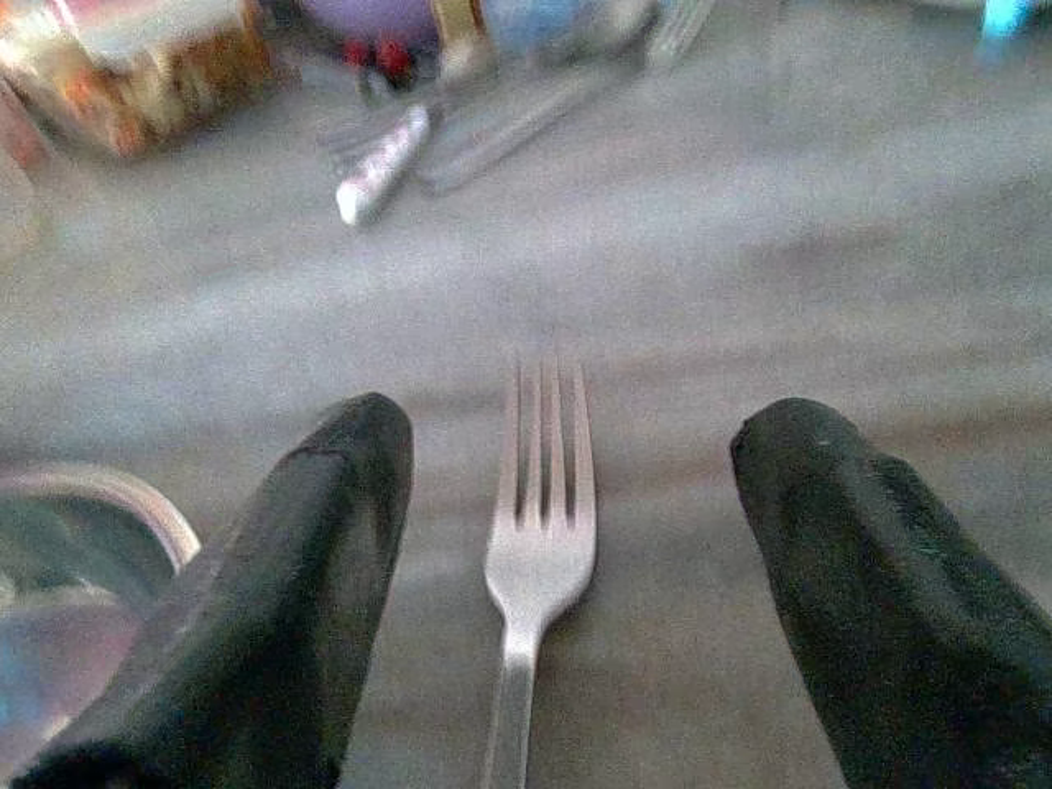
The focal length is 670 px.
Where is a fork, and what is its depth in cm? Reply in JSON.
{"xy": [543, 538], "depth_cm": 13.8}
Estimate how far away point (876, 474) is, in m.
0.075
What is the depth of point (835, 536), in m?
0.073
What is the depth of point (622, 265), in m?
0.202
